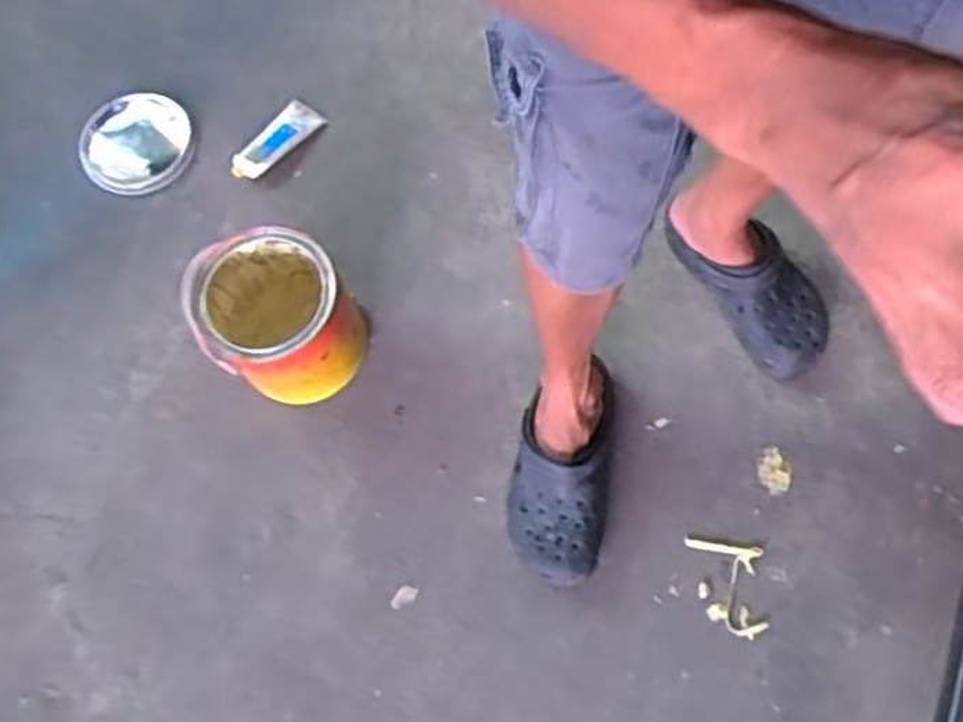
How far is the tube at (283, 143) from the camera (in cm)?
128.6
